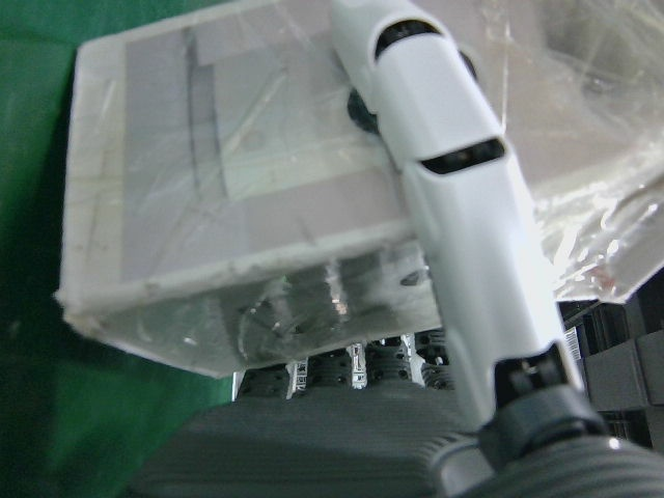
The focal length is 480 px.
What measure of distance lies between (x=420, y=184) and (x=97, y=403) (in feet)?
0.412

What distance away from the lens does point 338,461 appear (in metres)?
0.077

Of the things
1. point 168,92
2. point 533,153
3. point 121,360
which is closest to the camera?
point 533,153

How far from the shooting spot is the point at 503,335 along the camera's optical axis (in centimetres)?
7.2

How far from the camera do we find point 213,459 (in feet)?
0.258

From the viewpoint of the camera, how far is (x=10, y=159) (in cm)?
11.8

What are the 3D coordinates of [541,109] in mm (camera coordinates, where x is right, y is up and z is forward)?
(45, 31, 104)

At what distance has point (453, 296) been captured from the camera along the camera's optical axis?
0.077 metres

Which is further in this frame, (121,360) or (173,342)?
(121,360)

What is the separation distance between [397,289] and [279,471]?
2.17 inches

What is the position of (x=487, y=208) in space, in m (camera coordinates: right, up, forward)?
(0.025, 0.007, 0.077)

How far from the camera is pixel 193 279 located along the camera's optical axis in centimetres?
9.5

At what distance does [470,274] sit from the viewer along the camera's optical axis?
76mm

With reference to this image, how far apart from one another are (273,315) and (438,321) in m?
0.057

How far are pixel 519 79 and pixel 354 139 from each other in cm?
4.0

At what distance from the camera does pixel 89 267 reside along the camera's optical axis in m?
0.099

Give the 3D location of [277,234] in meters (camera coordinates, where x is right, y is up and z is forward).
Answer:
(-0.011, 0.003, 0.095)

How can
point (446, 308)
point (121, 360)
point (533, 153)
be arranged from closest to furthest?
point (446, 308)
point (533, 153)
point (121, 360)

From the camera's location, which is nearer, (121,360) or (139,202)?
(139,202)

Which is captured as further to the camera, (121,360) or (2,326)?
(121,360)

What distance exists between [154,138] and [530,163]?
8.5 cm

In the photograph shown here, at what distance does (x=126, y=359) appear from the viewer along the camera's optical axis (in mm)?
169

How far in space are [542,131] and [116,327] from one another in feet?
0.328
